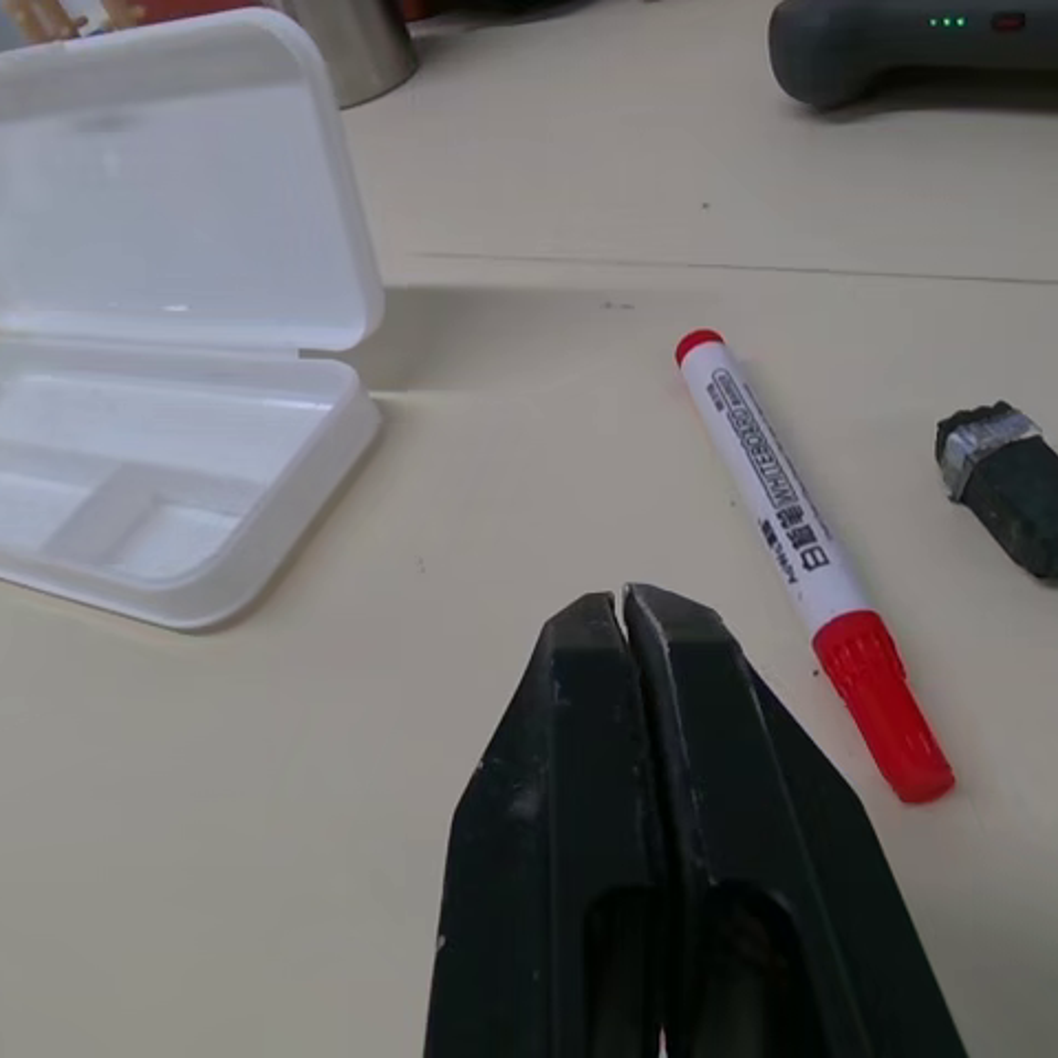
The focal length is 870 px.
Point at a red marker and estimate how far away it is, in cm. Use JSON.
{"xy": [854, 649], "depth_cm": 15.6}
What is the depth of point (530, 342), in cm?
28.1
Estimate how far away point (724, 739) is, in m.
0.069
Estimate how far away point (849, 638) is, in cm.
15.7
